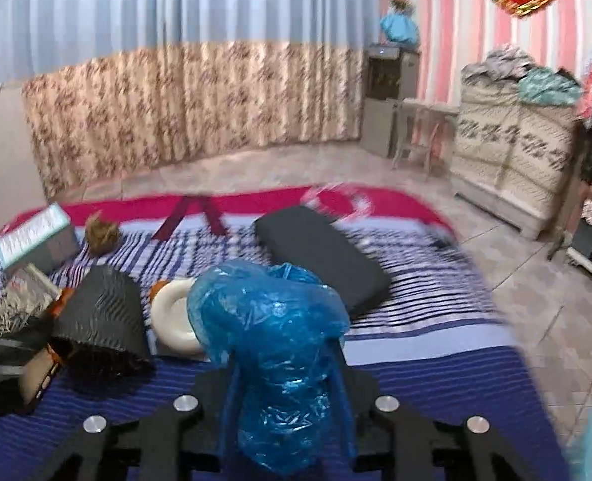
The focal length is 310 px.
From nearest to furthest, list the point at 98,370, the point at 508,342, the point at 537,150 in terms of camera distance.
the point at 98,370
the point at 508,342
the point at 537,150

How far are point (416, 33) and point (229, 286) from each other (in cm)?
291.1

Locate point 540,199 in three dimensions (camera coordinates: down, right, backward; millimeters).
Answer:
(-267, 1401, -1351)

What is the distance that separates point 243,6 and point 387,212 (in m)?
2.341

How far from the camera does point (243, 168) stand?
2158 mm

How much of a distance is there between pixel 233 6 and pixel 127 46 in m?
0.829

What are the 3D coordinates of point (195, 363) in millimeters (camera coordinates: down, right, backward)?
(93, -77, -215)

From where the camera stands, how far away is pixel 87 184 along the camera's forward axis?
1912mm

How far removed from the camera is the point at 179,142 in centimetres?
216.8

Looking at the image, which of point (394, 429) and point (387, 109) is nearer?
point (394, 429)

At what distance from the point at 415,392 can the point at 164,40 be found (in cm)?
237.0

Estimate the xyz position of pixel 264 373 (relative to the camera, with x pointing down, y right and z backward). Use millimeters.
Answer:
(45, -11, -98)

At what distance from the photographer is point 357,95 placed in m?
2.652

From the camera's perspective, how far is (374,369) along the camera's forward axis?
211 millimetres

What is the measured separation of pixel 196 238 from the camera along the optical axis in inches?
13.44

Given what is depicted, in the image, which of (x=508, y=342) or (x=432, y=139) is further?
(x=432, y=139)

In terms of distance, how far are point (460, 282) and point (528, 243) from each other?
65.32 inches

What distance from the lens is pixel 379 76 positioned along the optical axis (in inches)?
93.91

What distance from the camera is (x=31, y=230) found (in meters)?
0.278

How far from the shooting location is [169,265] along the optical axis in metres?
0.303

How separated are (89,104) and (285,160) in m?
1.552

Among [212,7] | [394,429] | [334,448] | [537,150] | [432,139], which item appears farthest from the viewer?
[432,139]

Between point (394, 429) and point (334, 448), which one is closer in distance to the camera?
point (394, 429)
